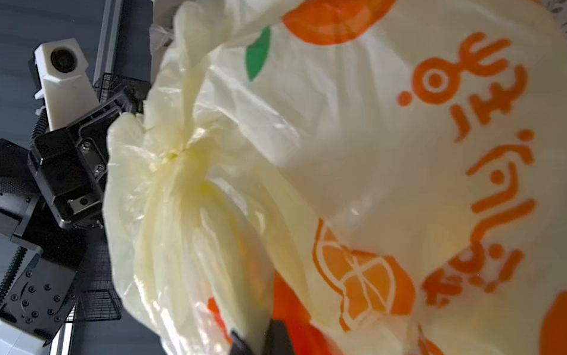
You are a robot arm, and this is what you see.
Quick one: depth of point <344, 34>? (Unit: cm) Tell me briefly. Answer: 11.4 cm or so.
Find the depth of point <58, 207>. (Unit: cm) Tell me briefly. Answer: Depth: 30.4 cm.
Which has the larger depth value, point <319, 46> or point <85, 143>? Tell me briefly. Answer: Point <85, 143>, I'd say.
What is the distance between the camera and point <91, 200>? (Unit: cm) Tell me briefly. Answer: I'd estimate 31.4 cm.
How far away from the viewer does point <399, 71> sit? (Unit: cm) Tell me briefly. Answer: Roughly 11.4 cm.
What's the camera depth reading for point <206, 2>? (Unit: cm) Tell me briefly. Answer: Looks like 12.6 cm.
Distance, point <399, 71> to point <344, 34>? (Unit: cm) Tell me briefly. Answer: Best guess: 1.8 cm.
